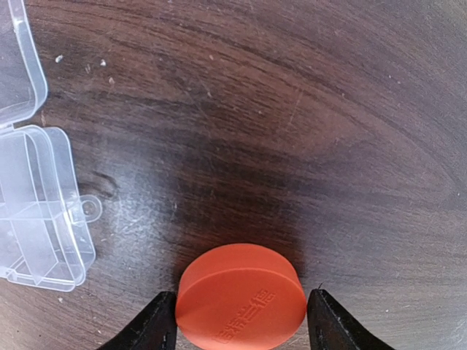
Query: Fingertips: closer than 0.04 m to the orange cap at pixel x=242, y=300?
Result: Yep
